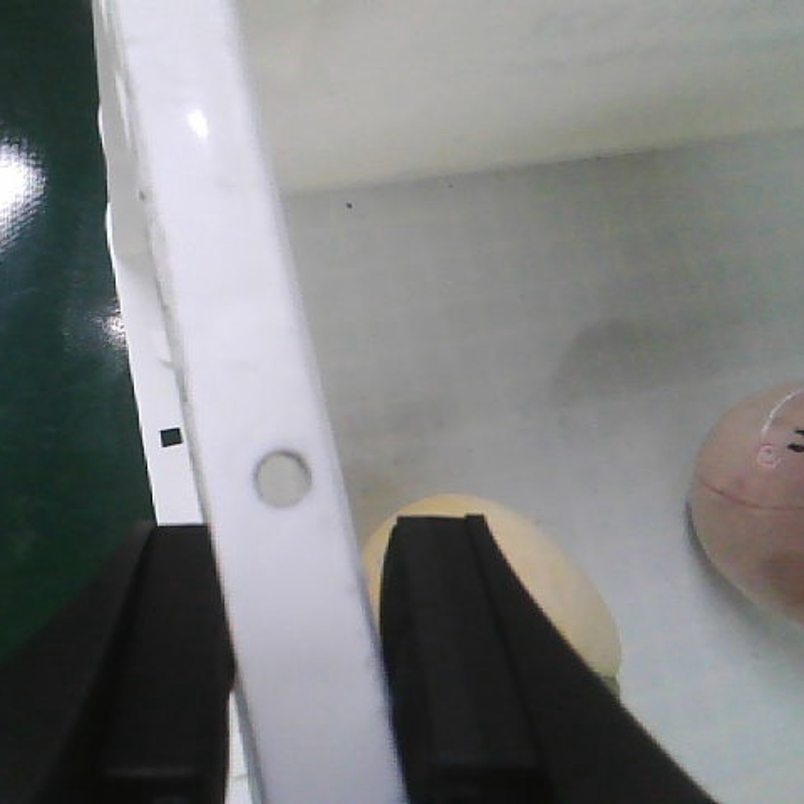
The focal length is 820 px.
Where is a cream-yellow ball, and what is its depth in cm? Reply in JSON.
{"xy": [556, 585], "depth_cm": 25.5}
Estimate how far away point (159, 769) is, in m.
0.07
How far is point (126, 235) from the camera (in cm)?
26.8
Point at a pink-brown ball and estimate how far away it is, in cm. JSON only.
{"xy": [791, 518], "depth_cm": 27.9}
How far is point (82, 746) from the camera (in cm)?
6.9
